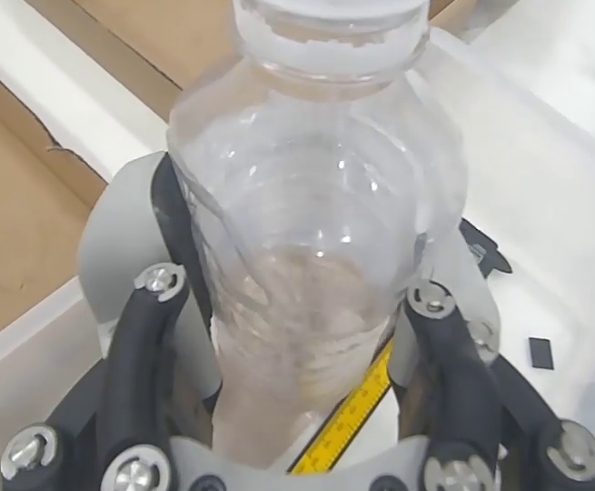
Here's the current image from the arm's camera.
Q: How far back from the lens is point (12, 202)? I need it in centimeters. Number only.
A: 25.1
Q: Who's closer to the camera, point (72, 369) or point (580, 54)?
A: point (72, 369)
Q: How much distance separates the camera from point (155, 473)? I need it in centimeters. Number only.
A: 6.5
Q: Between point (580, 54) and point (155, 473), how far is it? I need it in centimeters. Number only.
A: 45.6
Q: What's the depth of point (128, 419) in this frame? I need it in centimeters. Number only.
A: 7.3
